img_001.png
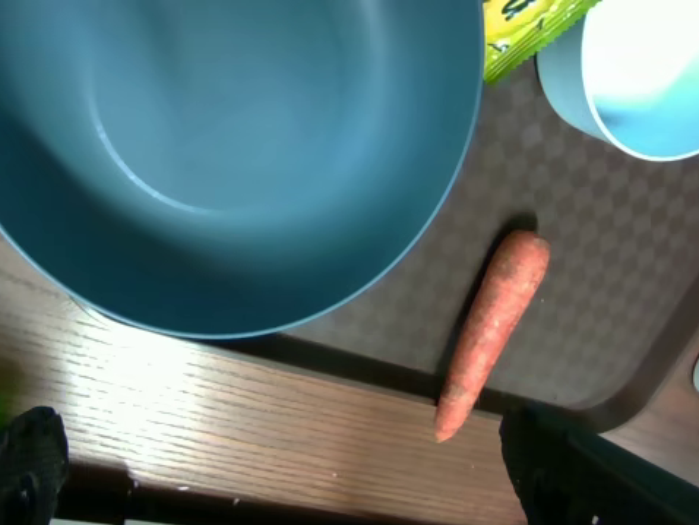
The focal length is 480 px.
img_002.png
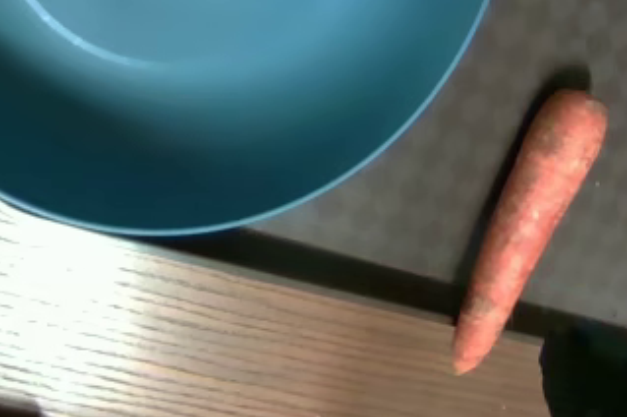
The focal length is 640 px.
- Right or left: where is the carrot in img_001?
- Right.
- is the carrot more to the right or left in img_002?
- Right.
